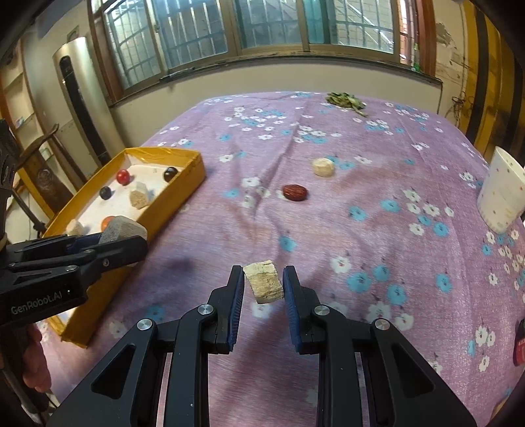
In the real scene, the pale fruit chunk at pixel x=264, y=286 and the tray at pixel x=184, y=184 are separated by 19.8 cm, point to point.
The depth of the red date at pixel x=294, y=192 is 22.7 cm.
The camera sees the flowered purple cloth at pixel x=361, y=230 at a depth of 19.2 cm.
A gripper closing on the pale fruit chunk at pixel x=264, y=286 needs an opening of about 1.6 cm.
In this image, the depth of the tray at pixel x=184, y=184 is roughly 25.3 cm.
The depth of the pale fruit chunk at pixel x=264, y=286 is 10.6 cm.
